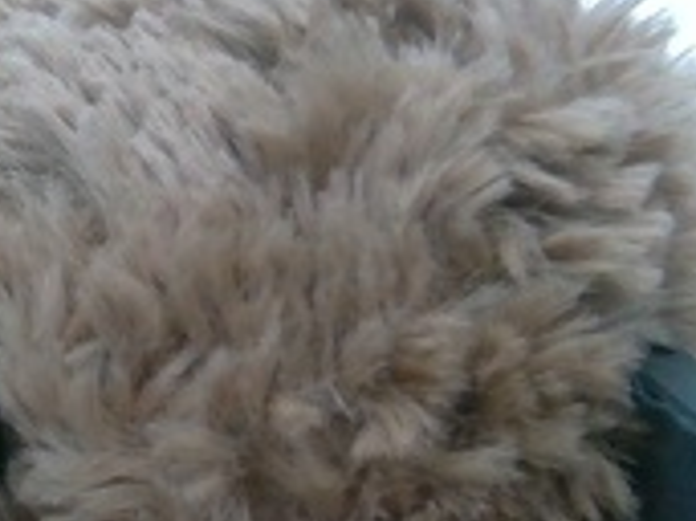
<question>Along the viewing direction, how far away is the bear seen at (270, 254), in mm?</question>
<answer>I'd estimate 82 mm.</answer>
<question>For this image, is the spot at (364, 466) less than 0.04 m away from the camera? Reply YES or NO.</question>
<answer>NO</answer>
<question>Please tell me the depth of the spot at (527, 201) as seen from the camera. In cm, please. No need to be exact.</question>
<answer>I'd estimate 9 cm.</answer>
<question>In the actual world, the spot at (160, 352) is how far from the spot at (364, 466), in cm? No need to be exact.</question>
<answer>About 2 cm, straight-line.</answer>
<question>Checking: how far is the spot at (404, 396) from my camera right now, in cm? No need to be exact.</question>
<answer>That's 8 cm.</answer>
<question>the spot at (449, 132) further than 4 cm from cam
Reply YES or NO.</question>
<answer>YES</answer>
